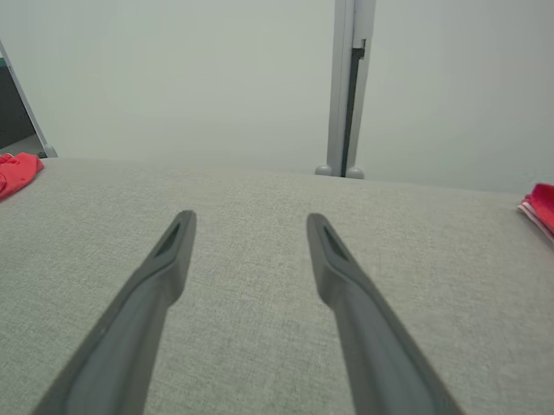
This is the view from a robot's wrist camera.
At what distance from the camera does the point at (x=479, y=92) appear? 50.7 centimeters.
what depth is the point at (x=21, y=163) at 43.2 centimeters.
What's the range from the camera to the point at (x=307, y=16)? 51.6 centimeters.
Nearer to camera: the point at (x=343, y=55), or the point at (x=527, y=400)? The point at (x=527, y=400).
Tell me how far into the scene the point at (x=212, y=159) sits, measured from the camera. 74.8 centimeters.
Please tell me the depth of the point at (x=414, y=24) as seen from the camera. 47.9 centimeters.
